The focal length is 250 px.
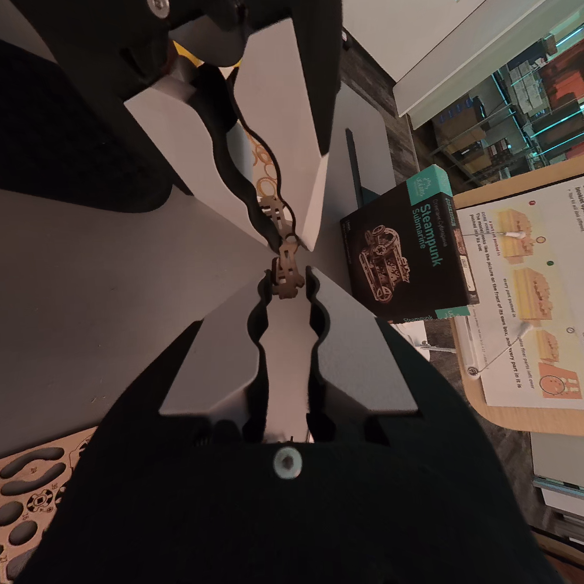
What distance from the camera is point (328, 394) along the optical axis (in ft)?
0.228

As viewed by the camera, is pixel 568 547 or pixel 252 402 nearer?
pixel 252 402

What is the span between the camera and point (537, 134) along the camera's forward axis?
331.8 centimetres

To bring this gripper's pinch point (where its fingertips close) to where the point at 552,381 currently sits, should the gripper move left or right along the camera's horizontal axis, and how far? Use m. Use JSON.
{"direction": "right", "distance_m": 0.326}

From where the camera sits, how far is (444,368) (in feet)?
7.009

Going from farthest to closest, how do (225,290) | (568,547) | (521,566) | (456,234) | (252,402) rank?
(568,547)
(456,234)
(225,290)
(252,402)
(521,566)

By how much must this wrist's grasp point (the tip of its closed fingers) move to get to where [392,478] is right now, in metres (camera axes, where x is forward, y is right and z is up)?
(-0.105, 0.021, -0.050)

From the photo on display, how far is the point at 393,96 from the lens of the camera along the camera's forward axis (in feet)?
9.300

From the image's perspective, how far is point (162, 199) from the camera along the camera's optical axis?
26.1 cm

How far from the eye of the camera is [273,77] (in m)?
0.079

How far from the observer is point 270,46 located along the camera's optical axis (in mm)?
74

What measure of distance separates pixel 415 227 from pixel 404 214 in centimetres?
2.7

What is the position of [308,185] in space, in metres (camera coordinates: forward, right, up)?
(0.109, 0.007, 0.047)

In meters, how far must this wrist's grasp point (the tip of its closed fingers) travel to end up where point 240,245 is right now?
0.183

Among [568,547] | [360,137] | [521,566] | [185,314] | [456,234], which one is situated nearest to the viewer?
[521,566]

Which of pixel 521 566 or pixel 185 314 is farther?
pixel 185 314

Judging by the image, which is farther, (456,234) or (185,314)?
(456,234)

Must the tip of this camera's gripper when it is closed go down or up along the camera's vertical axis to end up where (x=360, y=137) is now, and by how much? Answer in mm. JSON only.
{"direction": "up", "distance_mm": 347}

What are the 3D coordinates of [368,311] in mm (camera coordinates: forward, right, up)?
(99, 31, -8)

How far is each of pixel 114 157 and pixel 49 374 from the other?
0.648 feet

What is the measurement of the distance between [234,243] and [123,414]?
0.268m

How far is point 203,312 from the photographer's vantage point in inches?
10.69

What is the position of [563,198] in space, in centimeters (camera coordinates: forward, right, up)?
(31.9, 35.3, 12.2)

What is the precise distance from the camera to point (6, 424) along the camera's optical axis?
172 mm

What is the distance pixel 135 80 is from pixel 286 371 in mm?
298

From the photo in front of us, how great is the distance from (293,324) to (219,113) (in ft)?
0.887

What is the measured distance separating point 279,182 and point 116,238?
0.206m
